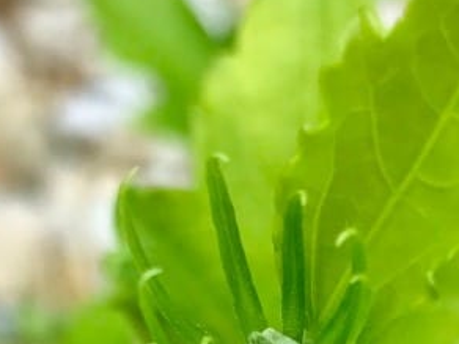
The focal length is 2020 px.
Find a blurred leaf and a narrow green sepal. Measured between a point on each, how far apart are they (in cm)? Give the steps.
Blurred leaf: at (433, 110), depth ≈ 18.3 cm
Narrow green sepal: at (233, 252), depth ≈ 17.9 cm
Offset across the image ≈ 2.2 cm
Depth offset = 18.3 − 17.9 = 0.4 cm
Distance = √(offset across the image² + depth offset²) = √(2.2² + 0.4²) = 2.2 cm
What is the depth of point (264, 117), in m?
0.205
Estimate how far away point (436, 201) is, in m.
0.187
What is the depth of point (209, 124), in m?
0.207
